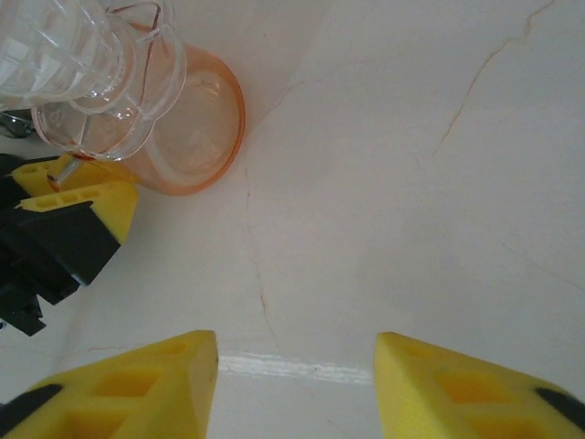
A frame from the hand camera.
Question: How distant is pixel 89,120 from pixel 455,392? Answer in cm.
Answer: 19.1 cm

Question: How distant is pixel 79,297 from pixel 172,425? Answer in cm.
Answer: 29.4 cm

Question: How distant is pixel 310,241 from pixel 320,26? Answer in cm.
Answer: 14.2 cm

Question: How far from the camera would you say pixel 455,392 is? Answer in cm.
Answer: 7.2 cm

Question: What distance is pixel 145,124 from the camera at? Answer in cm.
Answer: 18.6 cm

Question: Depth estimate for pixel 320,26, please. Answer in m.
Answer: 0.234 m

